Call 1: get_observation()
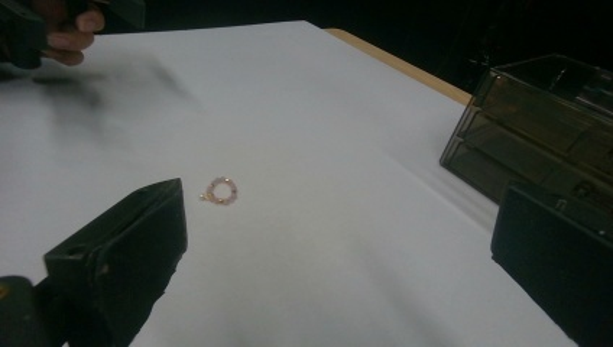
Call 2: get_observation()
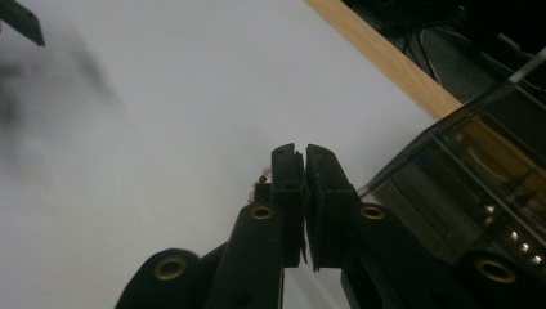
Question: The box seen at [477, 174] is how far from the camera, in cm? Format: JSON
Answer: {"result_cm": 19.5}

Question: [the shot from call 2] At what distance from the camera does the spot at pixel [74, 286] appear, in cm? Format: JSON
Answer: {"result_cm": 21.1}

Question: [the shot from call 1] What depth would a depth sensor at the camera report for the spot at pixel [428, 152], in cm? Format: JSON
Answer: {"result_cm": 34.0}

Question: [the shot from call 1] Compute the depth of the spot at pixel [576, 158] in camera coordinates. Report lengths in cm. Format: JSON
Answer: {"result_cm": 23.0}

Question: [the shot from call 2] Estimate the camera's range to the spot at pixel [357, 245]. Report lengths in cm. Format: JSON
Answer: {"result_cm": 6.6}

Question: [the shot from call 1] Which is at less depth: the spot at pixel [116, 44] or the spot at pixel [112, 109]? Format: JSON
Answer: {"result": "spot at pixel [112, 109]"}

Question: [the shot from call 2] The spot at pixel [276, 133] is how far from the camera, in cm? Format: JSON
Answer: {"result_cm": 31.5}

